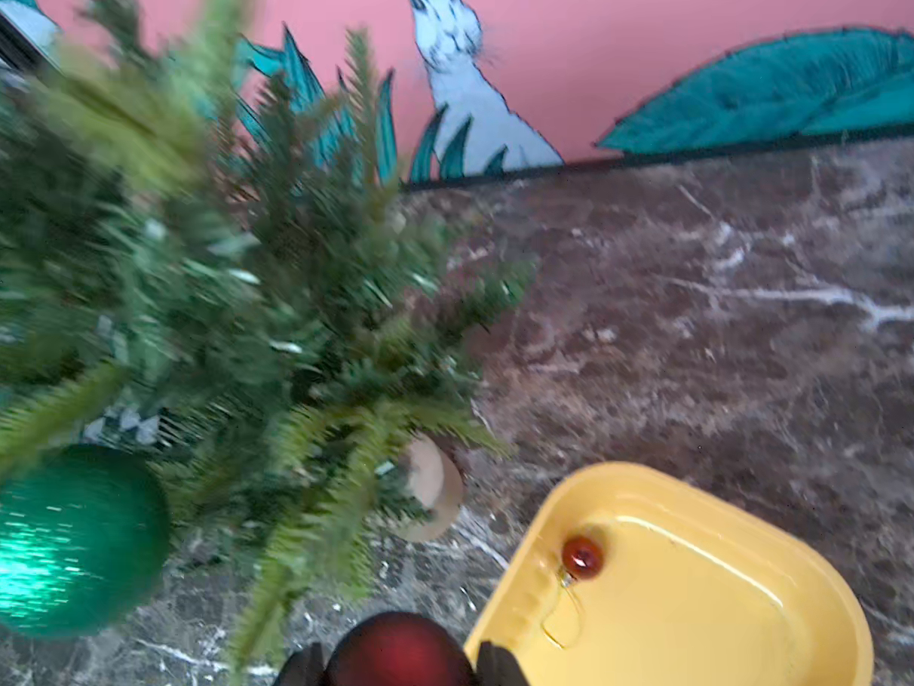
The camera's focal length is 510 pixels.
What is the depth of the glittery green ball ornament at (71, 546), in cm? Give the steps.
Physical size ≈ 4.9 cm
Edges: (25, 472), (117, 618)
Size in pixels = √((117 - 25)² + (618 - 472)²) = 173 px
Depth = focal length × physical size / size in pixels = 510 × 4.9 / 173 = 14.4 cm
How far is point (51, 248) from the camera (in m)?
0.15
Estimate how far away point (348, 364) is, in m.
0.21
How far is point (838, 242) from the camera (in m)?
0.38
